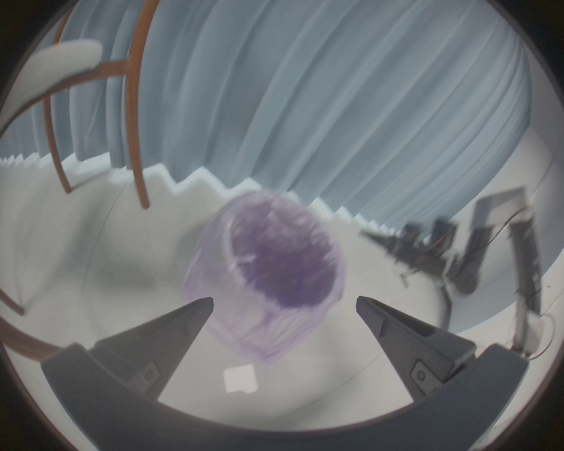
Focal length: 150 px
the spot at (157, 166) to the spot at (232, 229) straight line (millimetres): 525
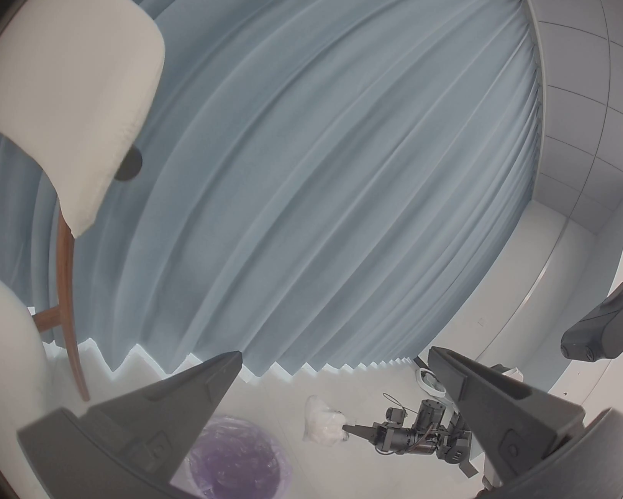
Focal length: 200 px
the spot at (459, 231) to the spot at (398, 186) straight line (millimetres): 666
